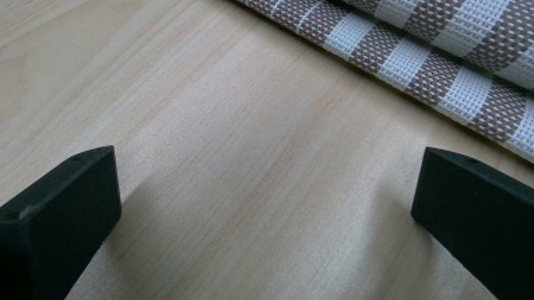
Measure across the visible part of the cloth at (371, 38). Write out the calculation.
Physical span ~ 2.0 cm
Opposite edges: (357, 65), (381, 22)
Apparent span = sqrt((381 - 357)**2 + (65 - 22)**2) = 49 px
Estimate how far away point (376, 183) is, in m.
0.103
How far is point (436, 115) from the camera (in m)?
0.114
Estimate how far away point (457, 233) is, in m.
0.072
